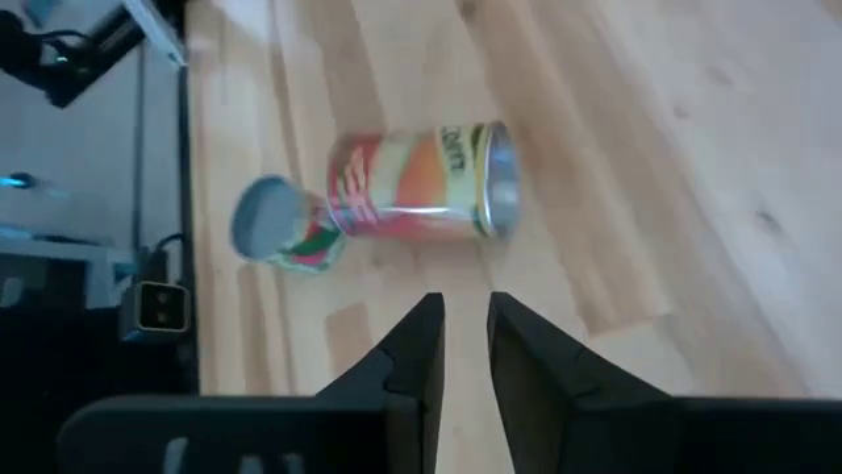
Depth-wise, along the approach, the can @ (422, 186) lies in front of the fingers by 5.0 in.
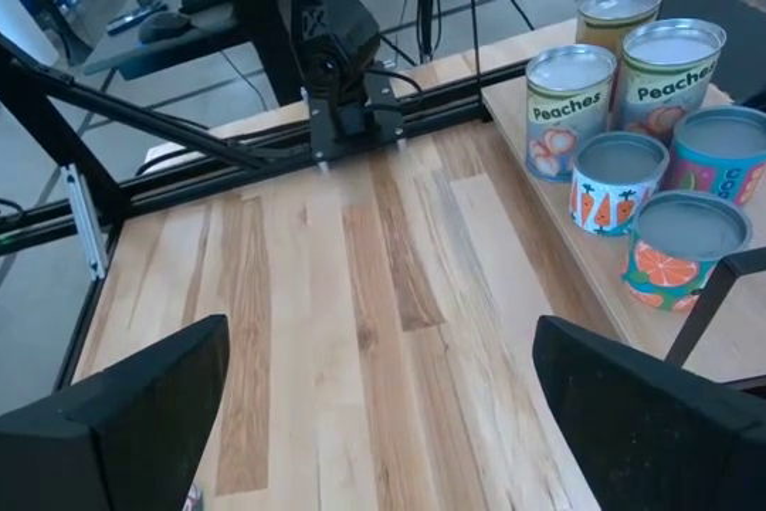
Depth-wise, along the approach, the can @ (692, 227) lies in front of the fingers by 7.8 in.
